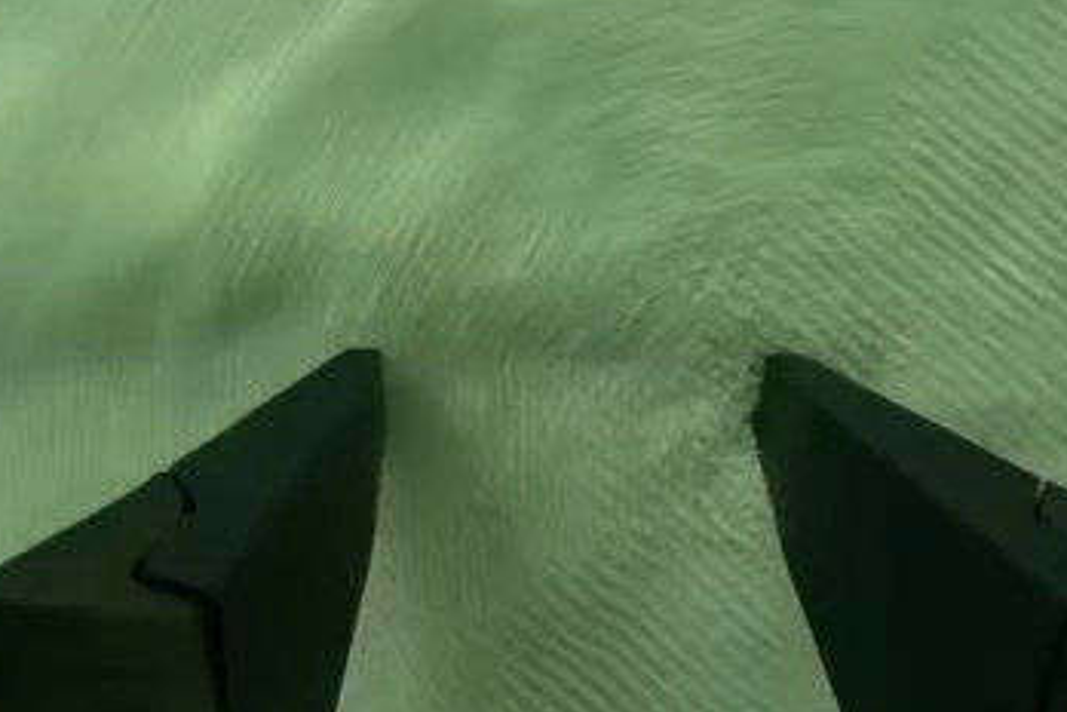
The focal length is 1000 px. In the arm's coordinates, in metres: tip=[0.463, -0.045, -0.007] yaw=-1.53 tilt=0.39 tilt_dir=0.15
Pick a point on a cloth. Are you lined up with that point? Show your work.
Cloth: at (568, 382)
Spot straight below the gripper: (593, 405)
Error right in the image: about -0.003 m
Error up in the image: about 0.004 m
Image right, in the arm's axes = (cos(yaw), sin(yaw)) = (cos(-1.53), sin(-1.53)) = (0.041, -0.999)
Image up, in the arm's axes = (-sin(yaw), cos(yaw)) = (0.999, 0.041)
Move = error right * image right + error up * image up = -0.003 * (0.041, -0.999) + 0.004 * (0.999, 0.041) = (0.004, 0.003) m
Goal = tip + move = (0.463, -0.045) + (0.004, 0.003) = (0.467, -0.042) m
Length of the move = sqrt(0.004^2 + 0.003^2) = 0.005 m
Lined up (within 0.02 m)? 0.005 < 0.02, so yes
